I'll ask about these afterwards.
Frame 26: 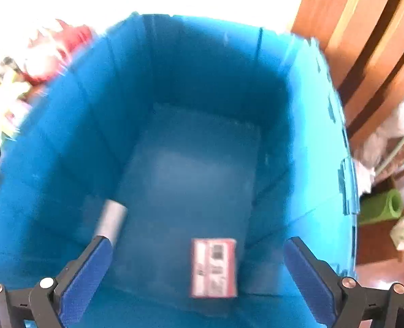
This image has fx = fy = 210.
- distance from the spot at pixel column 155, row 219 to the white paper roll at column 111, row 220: 10 cm
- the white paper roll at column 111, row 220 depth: 41 cm
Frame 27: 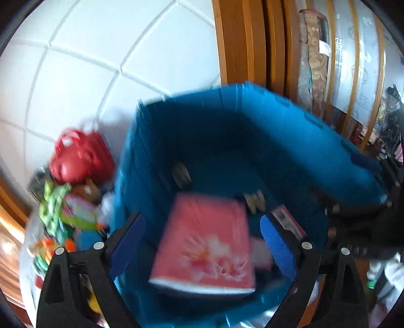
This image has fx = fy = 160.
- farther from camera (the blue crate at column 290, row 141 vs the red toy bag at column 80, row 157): The red toy bag
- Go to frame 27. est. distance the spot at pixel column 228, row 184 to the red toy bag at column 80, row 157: 59 cm
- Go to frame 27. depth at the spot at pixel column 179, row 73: 60 cm
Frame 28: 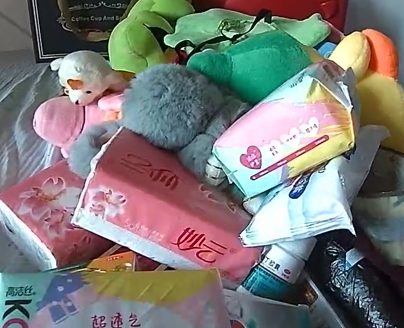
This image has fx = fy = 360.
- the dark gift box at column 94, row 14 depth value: 60 cm
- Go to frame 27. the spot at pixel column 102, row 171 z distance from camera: 56 cm
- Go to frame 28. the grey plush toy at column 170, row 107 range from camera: 23 cm
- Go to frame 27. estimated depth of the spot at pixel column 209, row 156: 66 cm
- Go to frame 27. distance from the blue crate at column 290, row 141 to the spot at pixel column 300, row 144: 4 cm
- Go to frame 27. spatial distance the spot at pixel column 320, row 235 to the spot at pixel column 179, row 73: 78 cm
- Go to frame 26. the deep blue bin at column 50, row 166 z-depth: 25 cm
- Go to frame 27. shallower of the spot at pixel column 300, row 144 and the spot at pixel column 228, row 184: The spot at pixel column 300, row 144
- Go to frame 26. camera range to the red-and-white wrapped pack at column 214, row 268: 36 cm
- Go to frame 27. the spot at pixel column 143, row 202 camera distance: 22 cm
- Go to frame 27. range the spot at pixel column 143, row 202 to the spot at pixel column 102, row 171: 48 cm
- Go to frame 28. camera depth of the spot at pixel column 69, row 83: 30 cm
